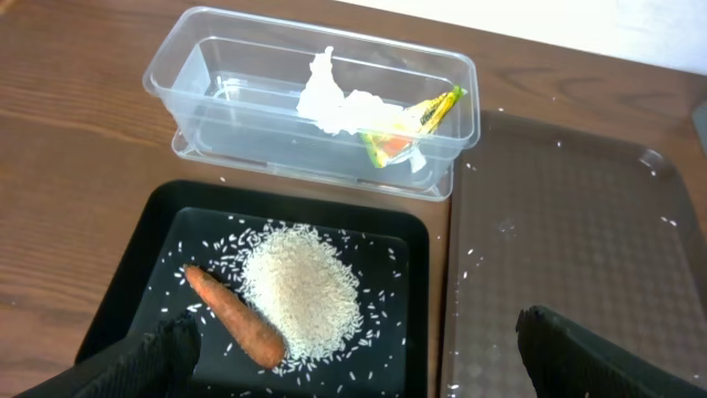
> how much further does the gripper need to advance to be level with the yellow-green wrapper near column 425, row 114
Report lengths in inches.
Approx. 13.7 inches.
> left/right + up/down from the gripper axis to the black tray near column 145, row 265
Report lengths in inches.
Left 7.8 inches / down 5.2 inches.
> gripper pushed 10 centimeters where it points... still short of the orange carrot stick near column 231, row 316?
Yes.
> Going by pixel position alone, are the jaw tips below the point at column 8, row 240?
Yes.
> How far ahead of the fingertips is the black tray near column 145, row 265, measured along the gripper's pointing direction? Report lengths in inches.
Approx. 7.9 inches.
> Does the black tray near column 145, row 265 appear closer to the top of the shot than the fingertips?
Yes.
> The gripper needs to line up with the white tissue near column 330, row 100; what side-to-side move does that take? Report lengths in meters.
Left 0.031 meters.
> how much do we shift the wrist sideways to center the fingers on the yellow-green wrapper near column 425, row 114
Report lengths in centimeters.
Right 8.1 centimeters.
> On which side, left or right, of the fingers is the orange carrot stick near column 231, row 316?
Left.
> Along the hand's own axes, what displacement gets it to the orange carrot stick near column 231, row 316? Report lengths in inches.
Left 4.2 inches / down 6.0 inches / forward 6.3 inches.
